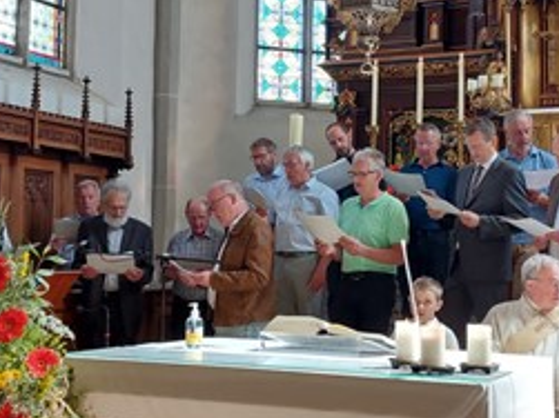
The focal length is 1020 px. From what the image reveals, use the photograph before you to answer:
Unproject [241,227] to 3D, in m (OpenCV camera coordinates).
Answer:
(-0.19, 0.10, 5.32)

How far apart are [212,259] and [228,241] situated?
105 centimetres

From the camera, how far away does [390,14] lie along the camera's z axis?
378 centimetres

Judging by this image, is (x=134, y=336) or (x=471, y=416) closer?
(x=471, y=416)

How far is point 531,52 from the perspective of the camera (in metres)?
8.58

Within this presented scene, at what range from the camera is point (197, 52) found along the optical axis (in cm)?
1227

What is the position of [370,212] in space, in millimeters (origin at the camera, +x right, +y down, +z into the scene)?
(513, 17, 5725)

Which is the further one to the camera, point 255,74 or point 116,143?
point 255,74

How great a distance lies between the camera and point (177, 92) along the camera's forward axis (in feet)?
39.3

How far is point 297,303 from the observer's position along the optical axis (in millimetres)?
6405

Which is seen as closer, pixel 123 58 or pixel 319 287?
pixel 319 287

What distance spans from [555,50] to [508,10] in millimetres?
522

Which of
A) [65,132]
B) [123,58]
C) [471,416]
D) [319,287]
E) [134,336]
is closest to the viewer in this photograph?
[471,416]

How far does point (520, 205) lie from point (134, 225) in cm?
308

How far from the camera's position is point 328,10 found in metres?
11.6

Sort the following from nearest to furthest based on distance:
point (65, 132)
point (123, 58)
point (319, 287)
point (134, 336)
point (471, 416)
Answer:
point (471, 416) → point (319, 287) → point (134, 336) → point (65, 132) → point (123, 58)

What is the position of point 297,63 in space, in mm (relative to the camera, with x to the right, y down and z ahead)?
(230, -1860, 12992)

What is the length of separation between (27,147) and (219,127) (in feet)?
12.3

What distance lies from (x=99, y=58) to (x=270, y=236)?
621 cm

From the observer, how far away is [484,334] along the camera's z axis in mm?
3098

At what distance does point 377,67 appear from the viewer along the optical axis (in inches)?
374

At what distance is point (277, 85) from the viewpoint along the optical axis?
1290cm

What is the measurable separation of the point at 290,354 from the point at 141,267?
3916 millimetres
